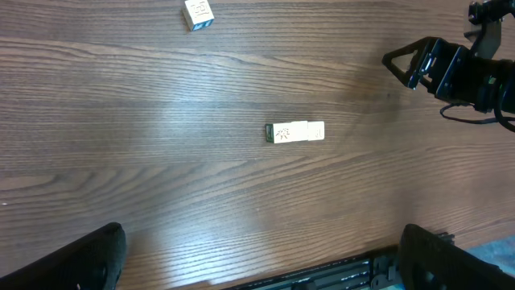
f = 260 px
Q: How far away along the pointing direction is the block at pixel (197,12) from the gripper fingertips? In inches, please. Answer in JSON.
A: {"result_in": 12.1}
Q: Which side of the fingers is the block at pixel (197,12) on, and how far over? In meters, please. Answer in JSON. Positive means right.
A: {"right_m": -0.079}
